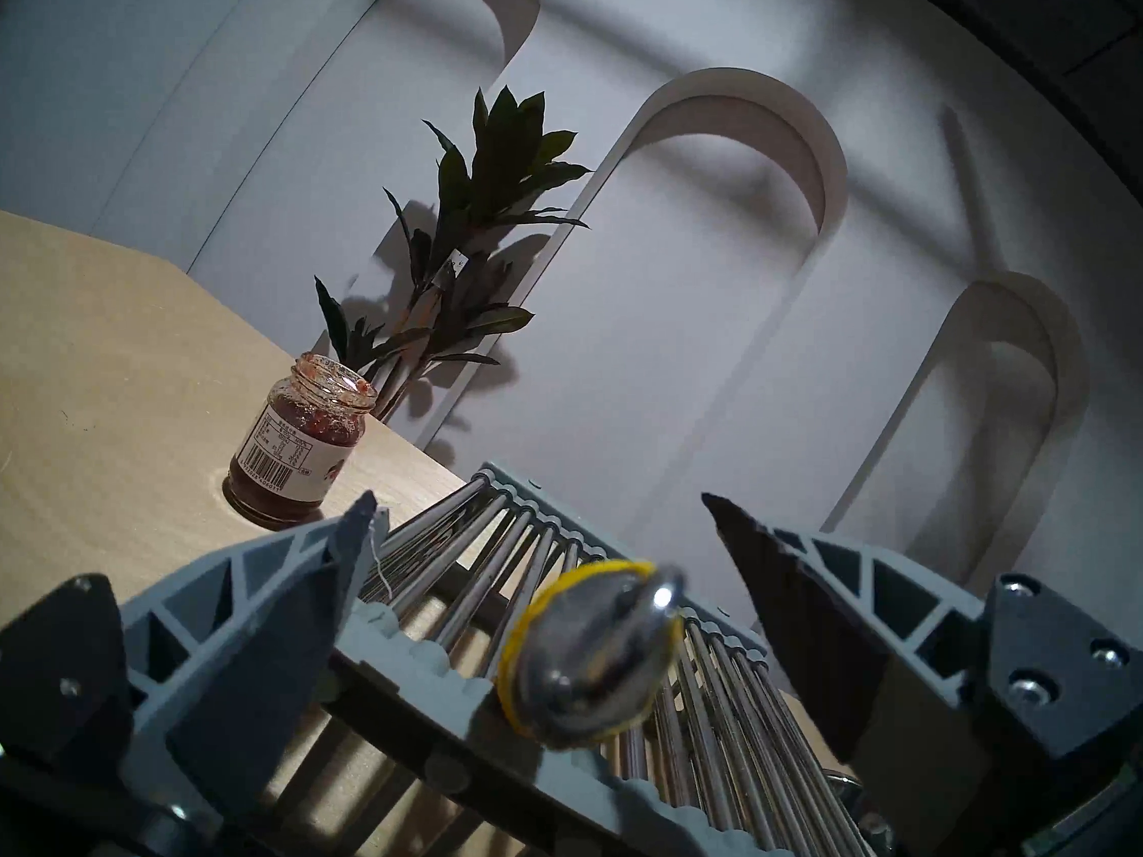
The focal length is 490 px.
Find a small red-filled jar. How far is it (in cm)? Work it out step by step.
Pixel: (288, 461)
Opposite edges: (257, 418), (340, 469)
Span in the image = √((340 - 257)² + (469 - 418)²) = 97 px
True span ≈ 5.3 cm
Distance from the camera = focal length × true span / span in the image = 490 × 5.3 / 97 = 26.8 cm
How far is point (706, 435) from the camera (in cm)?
161.6
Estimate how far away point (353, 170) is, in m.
1.881
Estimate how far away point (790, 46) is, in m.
1.615
